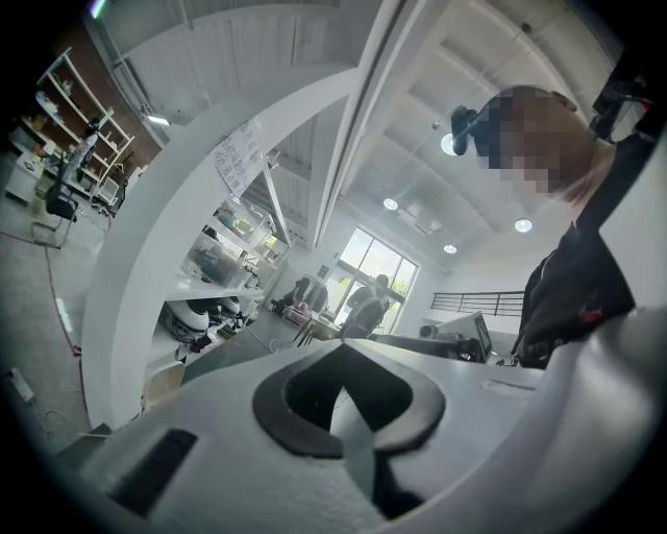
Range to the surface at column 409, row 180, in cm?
444.9
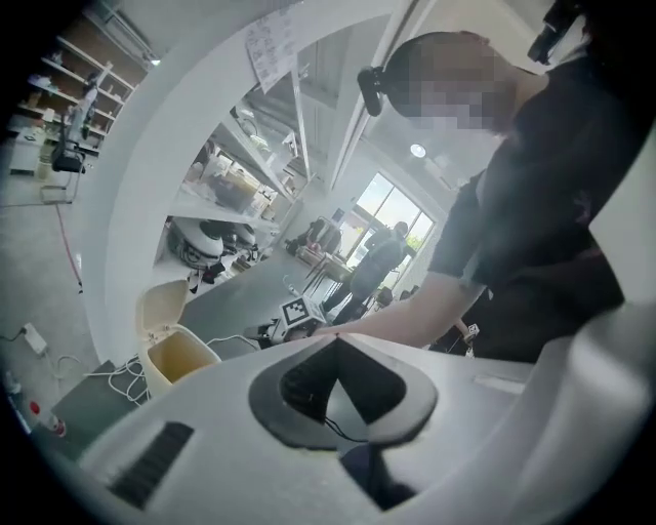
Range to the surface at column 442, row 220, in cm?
590.2
